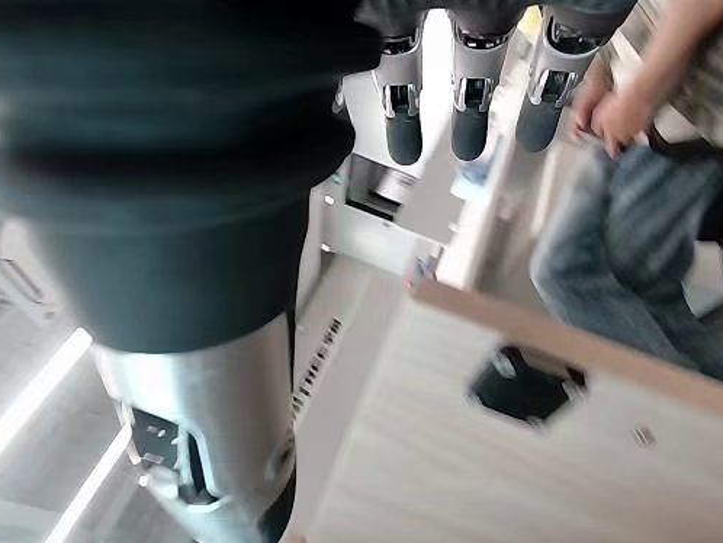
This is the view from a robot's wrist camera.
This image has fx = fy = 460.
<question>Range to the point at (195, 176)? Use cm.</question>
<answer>It's roughly 5.5 centimetres from the lens.</answer>
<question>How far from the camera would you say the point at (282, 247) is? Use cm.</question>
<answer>7.0 centimetres or so.</answer>
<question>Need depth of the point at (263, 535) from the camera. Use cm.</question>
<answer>Estimated at 9.5 centimetres.</answer>
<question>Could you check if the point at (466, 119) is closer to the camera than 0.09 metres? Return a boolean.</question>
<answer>false</answer>
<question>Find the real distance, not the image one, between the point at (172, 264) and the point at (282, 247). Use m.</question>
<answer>It comes to 0.016 metres.</answer>
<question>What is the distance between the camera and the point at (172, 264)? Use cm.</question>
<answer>6.2 centimetres from the camera.</answer>
